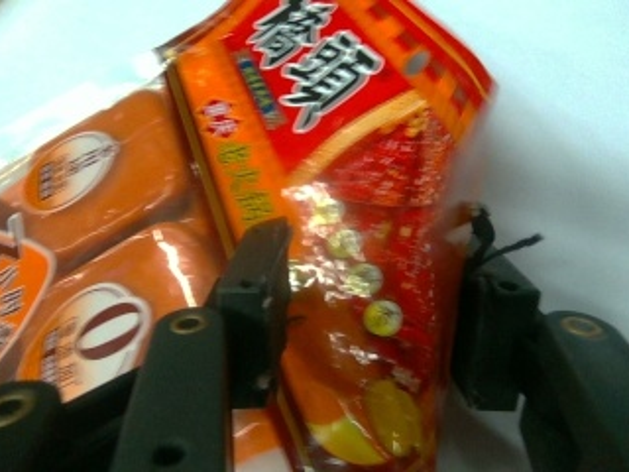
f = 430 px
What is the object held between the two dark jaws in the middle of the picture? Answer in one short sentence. It is a shiny, sealed food packet with Chinese writing on it.
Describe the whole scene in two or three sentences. A dark gripper reaches in from the bottom of the picture, with its jaws on either side of a shiny red and orange packet with Chinese characters. To the left is a clear-wrapped package containing orange-brown packs with pale oval labels. Everything is set against a pale, whitish surface.
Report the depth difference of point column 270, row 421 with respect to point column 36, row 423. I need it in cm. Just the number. 4.2
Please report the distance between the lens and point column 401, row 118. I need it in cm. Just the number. 12.2
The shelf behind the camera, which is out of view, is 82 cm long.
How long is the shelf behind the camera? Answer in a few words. 82 cm long
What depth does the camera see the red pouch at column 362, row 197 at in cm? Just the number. 11.7
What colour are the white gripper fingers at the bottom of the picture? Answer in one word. Black
